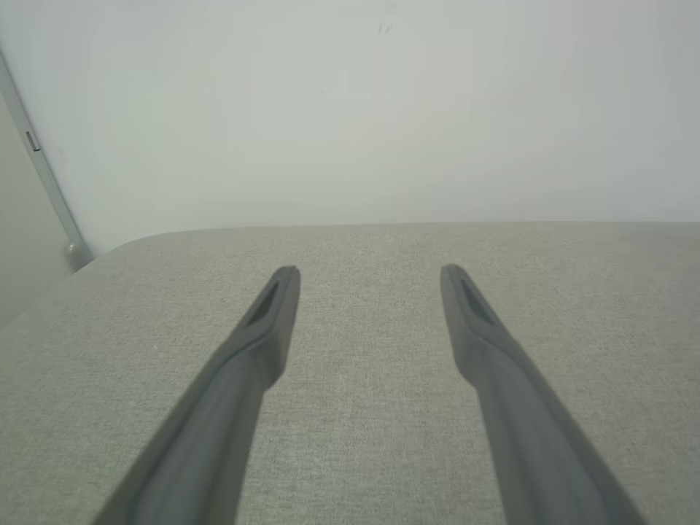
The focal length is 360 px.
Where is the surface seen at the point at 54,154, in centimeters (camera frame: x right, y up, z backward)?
(-57.6, 21.0, -72.5)

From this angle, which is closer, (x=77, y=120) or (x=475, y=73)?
(x=475, y=73)

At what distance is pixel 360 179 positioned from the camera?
26.50 inches

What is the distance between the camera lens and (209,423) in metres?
0.066

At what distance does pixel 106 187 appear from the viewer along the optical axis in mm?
750

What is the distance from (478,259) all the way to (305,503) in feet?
0.929

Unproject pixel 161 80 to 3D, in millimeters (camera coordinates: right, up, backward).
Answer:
(-322, 314, -626)

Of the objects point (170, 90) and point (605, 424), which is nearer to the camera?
point (605, 424)

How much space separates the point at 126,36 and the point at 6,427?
23.94 inches

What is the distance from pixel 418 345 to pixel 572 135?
1.774ft

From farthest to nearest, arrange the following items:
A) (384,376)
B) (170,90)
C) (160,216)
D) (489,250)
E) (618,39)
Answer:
(160,216) → (170,90) → (618,39) → (489,250) → (384,376)

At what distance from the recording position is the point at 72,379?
289mm

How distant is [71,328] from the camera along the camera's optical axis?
350 millimetres

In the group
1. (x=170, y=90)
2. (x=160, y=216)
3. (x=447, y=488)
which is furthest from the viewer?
(x=160, y=216)

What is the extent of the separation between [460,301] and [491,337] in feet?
0.045

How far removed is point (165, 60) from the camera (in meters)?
0.609

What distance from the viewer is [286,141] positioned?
654mm

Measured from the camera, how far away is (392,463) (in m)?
0.208

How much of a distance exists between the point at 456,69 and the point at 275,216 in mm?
429

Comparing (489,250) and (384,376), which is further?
(489,250)

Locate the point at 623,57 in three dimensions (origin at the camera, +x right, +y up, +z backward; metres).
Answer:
(0.444, 0.335, -0.514)

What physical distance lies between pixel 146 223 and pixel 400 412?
2.426ft

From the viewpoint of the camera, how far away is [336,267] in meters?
0.393
